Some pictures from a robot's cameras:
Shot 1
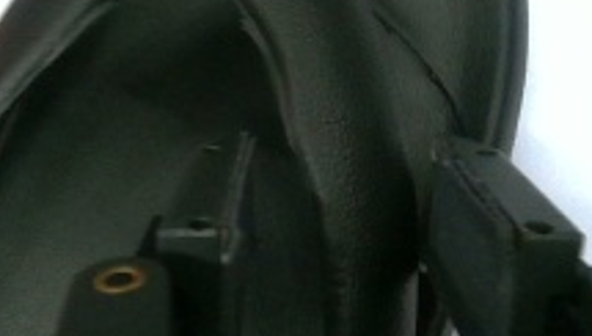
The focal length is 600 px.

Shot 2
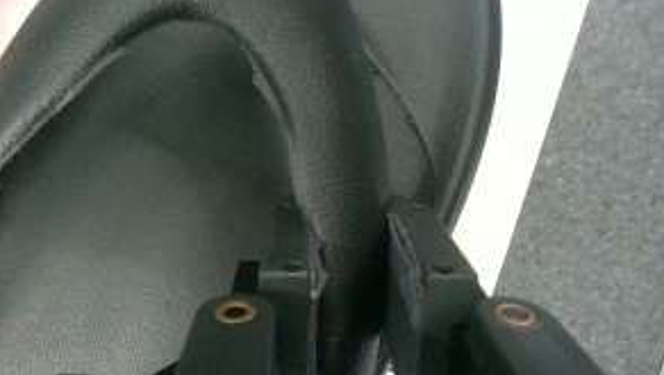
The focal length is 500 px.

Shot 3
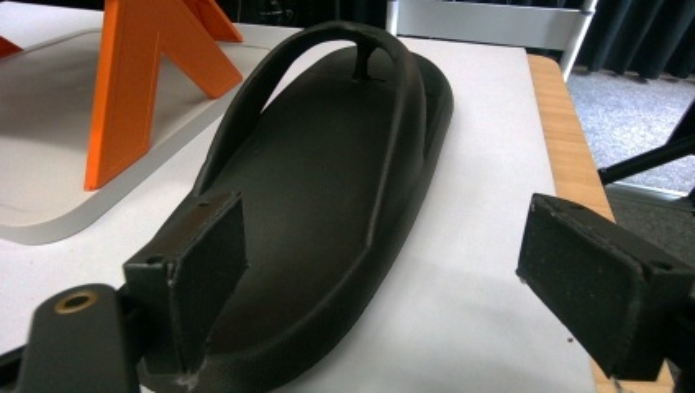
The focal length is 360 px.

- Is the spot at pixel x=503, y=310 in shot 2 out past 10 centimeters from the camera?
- No
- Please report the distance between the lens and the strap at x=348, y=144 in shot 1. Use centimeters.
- 8.3 centimeters
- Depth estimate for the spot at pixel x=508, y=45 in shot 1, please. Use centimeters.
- 12.7 centimeters
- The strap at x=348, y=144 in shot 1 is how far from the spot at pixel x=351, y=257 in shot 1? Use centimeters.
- 1.6 centimeters
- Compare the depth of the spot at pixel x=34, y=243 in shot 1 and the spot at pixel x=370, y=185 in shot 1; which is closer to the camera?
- The spot at pixel x=370, y=185 in shot 1
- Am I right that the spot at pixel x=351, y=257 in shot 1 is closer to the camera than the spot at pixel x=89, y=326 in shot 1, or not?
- No
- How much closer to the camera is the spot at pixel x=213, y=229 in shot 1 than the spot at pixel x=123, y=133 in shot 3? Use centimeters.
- 11.0 centimeters
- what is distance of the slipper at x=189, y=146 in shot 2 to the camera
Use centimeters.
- 13.6 centimeters
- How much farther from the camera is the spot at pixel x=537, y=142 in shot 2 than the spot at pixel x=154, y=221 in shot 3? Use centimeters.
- 14.1 centimeters
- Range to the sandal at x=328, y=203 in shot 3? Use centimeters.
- 16.2 centimeters
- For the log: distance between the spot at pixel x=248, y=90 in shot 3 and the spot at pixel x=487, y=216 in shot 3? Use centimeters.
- 14.0 centimeters
